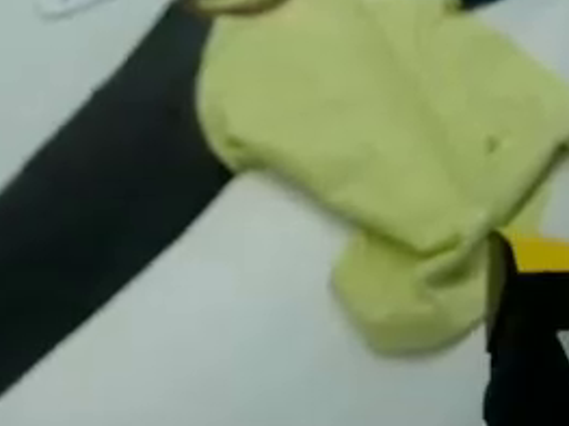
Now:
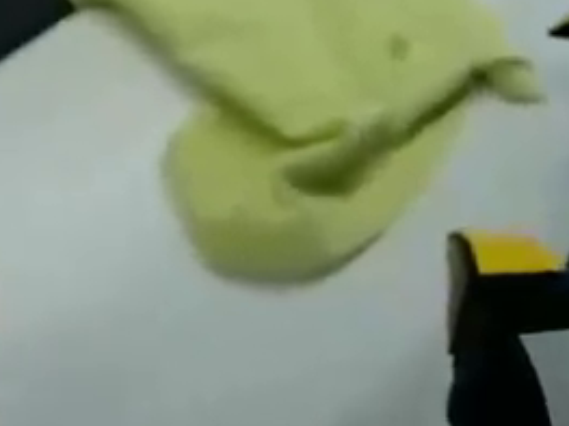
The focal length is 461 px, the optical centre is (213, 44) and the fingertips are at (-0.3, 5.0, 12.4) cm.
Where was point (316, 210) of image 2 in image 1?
[447, 298]
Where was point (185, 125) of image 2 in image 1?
[342, 255]
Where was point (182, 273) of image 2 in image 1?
[358, 364]
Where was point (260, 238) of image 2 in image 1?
[413, 330]
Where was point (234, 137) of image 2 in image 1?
[382, 257]
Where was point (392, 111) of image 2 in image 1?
[495, 204]
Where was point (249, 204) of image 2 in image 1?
[400, 305]
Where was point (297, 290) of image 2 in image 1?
[439, 361]
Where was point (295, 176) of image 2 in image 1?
[431, 279]
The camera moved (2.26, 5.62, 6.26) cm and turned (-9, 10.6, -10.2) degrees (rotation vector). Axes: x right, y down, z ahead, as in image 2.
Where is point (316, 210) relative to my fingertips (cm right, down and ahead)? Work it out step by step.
In image 1: (447, 298)
Lens distortion: too large to triangulate
Estimated depth ≈ 19.2 cm
Right of the camera ≈ 4.6 cm
Down from the camera ≈ 7.4 cm
From the fingertips = (right, down, depth) − fingertips = (4.6, 7.4, 19.2) − (-0.3, 5.0, 12.4) = (4.9, 2.4, 6.8) cm
Would closing now pinch that exact spot? no
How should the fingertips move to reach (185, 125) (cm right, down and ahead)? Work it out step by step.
In image 1: (342, 255)
Lens distortion: too large to triangulate
Estimated depth ≈ 21.4 cm
Right of the camera = (x − centre x) × depth ÷ focal length = (185 − 213) × 21.4 ÷ 461 = -1.3 cm
Down from the camera = (y − centre y) × depth ÷ focal length = (125 − 44) × 21.4 ÷ 461 = 3.8 cm
From the fingertips = (right, down, depth) − fingertips = (-1.3, 3.8, 21.4) − (-0.3, 5.0, 12.4) = (-1.0, -1.2, 9.0) cm
Would closing now pinch that exact spot? no
